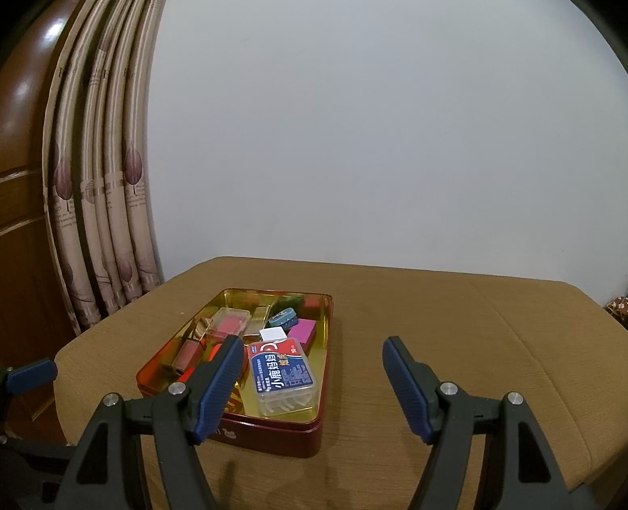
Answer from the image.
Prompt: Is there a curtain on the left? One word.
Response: Yes

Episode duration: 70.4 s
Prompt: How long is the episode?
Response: 70.4 seconds

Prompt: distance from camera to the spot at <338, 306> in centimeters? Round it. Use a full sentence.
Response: Seen from the camera, the spot at <338, 306> lies at a depth of 44 centimeters.

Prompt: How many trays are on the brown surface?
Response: There is one tray.

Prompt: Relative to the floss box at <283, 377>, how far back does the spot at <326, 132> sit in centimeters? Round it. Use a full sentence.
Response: Taking the floss box at <283, 377> as the reference, the spot at <326, 132> is farther away by 37 centimeters.

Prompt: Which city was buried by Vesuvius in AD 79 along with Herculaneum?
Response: Pompeii

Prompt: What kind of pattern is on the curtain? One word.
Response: Floral

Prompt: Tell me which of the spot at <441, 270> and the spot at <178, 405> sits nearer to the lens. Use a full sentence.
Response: Of the two, the spot at <441, 270> and the spot at <178, 405>, the one nearest the camera is the spot at <178, 405>.

